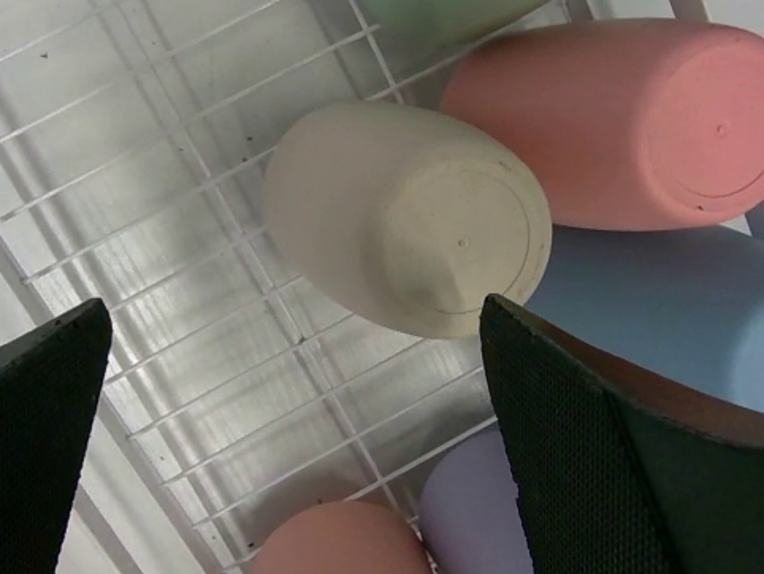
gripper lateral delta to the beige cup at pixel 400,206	Right 3 cm.
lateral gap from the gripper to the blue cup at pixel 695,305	Right 12 cm.
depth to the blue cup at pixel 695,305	19 cm.
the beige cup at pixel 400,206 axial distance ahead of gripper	2 cm.
